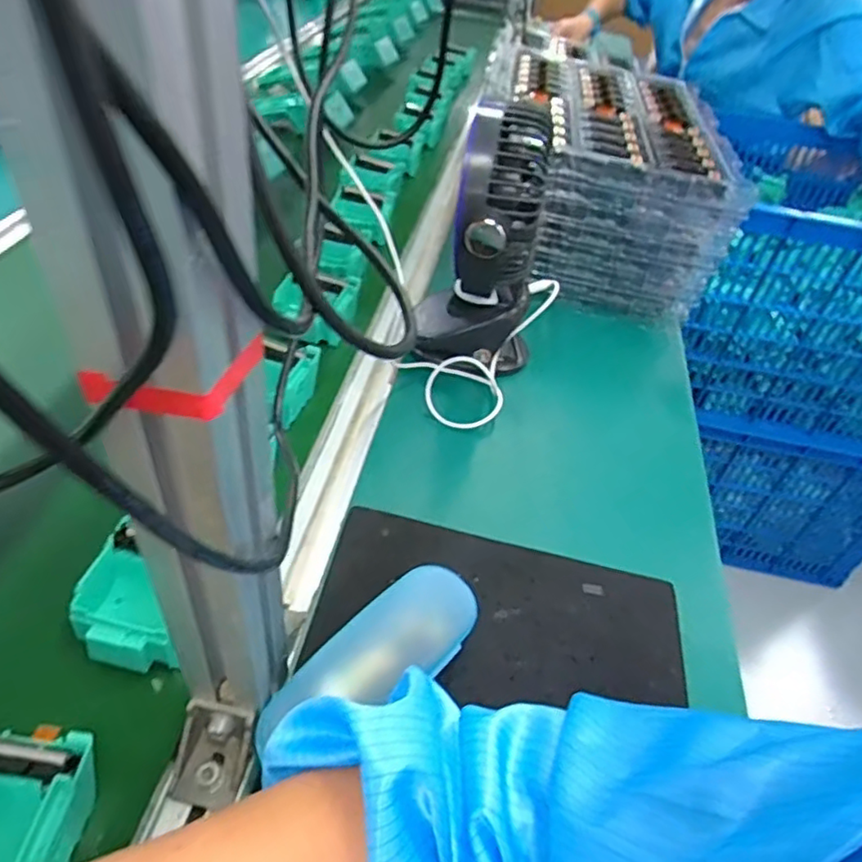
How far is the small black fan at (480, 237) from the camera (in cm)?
55.4
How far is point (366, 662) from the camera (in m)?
0.358
